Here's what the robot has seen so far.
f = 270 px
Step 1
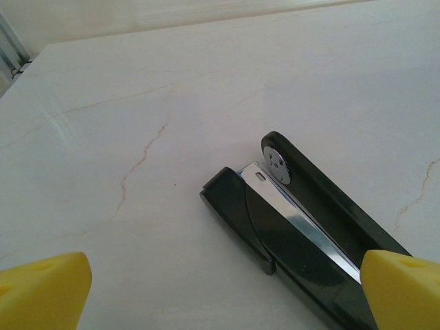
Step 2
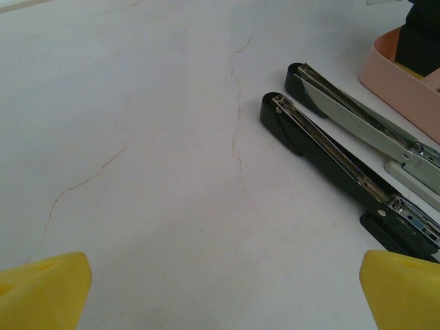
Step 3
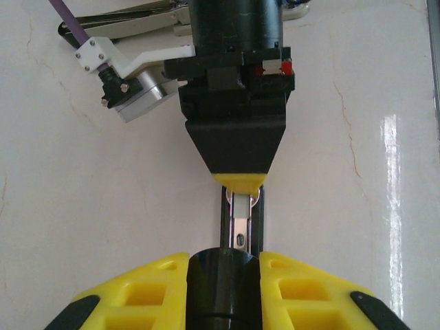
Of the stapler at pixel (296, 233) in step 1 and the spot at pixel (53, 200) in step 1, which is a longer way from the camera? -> The spot at pixel (53, 200) in step 1, by depth.
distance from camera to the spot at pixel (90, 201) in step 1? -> Estimated at 19.8cm.
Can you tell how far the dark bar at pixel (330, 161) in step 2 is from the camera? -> Close to 22.8cm.
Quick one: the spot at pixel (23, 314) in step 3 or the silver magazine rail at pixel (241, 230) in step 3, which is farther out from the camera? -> The spot at pixel (23, 314) in step 3 is further away.
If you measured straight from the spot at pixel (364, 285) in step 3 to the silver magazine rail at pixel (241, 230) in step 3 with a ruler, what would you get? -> I'd say 10.2cm.
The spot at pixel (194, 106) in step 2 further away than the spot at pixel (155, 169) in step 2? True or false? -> True.
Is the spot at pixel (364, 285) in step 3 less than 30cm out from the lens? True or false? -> True.
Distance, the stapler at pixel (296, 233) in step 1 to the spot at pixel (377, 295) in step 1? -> That's roughly 5.4cm.
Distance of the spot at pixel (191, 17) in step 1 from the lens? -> Close to 39.8cm.
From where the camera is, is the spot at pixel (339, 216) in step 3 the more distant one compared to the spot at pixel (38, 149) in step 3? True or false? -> False.
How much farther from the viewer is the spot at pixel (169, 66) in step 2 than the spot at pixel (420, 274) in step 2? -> 24.1cm.
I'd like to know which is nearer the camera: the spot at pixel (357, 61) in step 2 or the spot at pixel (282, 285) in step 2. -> That's the spot at pixel (282, 285) in step 2.
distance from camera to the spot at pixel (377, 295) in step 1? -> I'd say 8.4cm.
